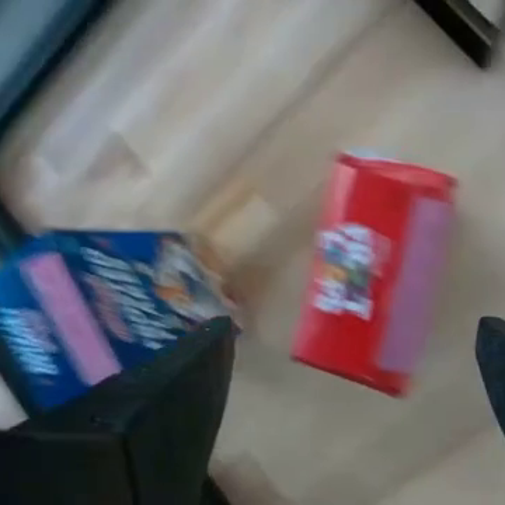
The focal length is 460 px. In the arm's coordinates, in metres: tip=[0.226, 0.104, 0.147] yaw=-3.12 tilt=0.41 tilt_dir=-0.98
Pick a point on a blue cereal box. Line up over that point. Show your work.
Blue cereal box: at (97, 295)
Going straight down, the gripper lands at: (372, 318)
Offset right in the image: about -0.112 m
Offset up in the image: about 0.003 m
Image right, in the arm's axes = (cos(yaw), sin(yaw)) = (cos(-3.12), sin(-3.12)) = (-1.000, -0.022)
Image up, in the arm's axes = (-sin(yaw), cos(yaw)) = (0.022, -1.000)
Move = offset right * image right + offset up * image up = -0.112 * (-1.000, -0.022) + 0.003 * (0.022, -1.000) = (0.112, -0.001) m
Goal = tip + move = (0.226, 0.104) + (0.112, -0.001) = (0.338, 0.103) m
Distance to move = sqrt(0.112^2 + (-0.001)^2) = 0.112 m
Lined up before the move (within 0.02 m)? 0.112 >= 0.02, so no
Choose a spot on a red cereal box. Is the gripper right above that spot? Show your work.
Red cereal box: at (385, 230)
Going straight down, the gripper lands at: (372, 318)
Offset right in the image: about 0.004 m
Offset up in the image: about 0.027 m
Image right, in the arm's axes = (cos(yaw), sin(yaw)) = (cos(-3.12), sin(-3.12)) = (-1.000, -0.022)
Image up, in the arm's axes = (-sin(yaw), cos(yaw)) = (0.022, -1.000)
Move = offset right * image right + offset up * image up = 0.004 * (-1.000, -0.022) + 0.027 * (0.022, -1.000) = (-0.003, -0.027) m
Goal = tip + move = (0.226, 0.104) + (-0.003, -0.027) = (0.223, 0.077) m
Distance to move = sqrt((-0.003)^2 + (-0.027)^2) = 0.027 m
Lined up (within 0.02 m)? 0.027 >= 0.02, so no
